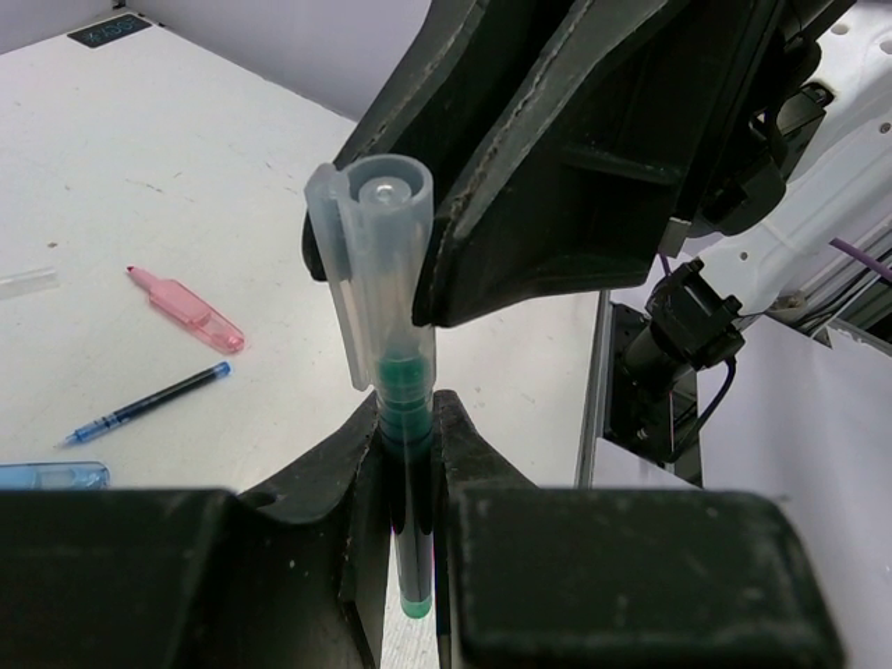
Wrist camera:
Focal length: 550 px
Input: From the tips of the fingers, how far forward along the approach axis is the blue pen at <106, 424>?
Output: The blue pen at <106, 424> is 10.5cm ahead.
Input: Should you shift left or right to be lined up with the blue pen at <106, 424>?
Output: Looks like left.
